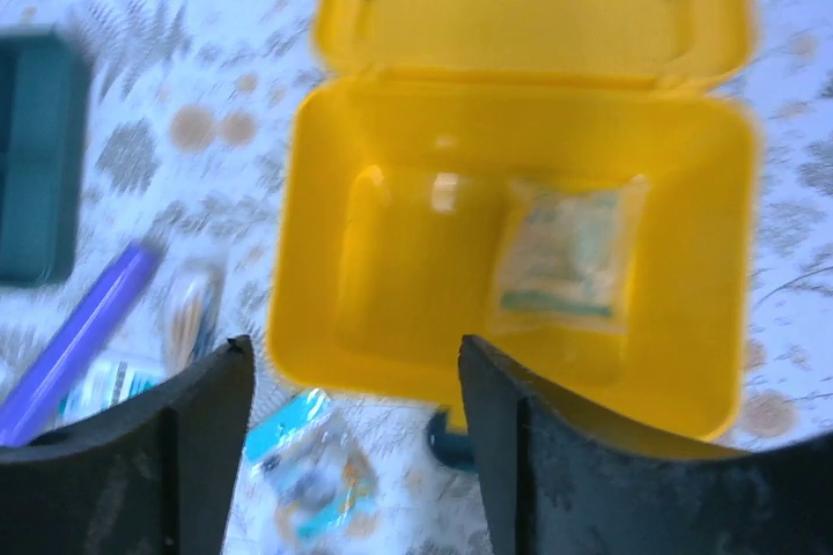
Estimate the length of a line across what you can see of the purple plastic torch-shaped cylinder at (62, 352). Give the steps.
True size ≈ 3.3 cm
Endpoints: (50, 343), (85, 371)
Size in the image = √((85 − 50)² + (371 − 343)²) = 45 px
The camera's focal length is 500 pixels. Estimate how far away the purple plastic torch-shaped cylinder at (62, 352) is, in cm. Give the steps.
Depth = focal length × true size / size in the image = 500 × 3.3 / 45 = 36.7 cm
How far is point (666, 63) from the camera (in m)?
0.239
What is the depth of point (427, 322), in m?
0.357
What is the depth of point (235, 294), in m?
0.389
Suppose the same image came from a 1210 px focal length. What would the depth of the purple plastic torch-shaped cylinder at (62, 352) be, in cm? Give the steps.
Depth = focal length × true size / size in the image = 1210 × 3.3 / 45 = 88.7 cm
